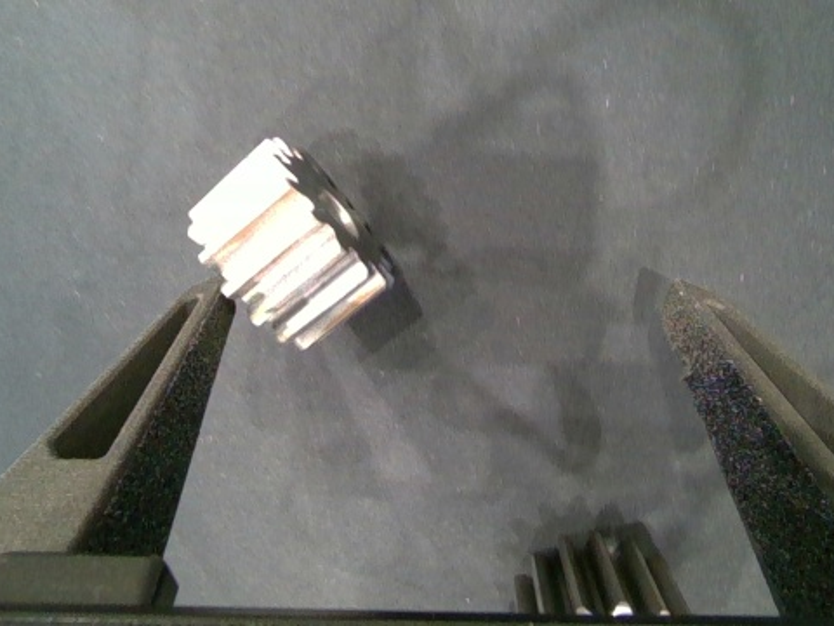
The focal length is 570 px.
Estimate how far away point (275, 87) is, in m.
0.144
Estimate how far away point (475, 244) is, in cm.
14.9
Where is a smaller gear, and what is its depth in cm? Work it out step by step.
Position in the image: (294, 244)
Endpoints: (228, 172), (342, 321)
Size in pixels = sqrt((342 - 228)**2 + (321 - 172)**2) = 188 px
Real size ~ 3.9 cm
Distance from the camera = focal length * real size / size in pixels = 570 * 3.9 / 188 = 11.8 cm
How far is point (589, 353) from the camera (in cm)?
15.3
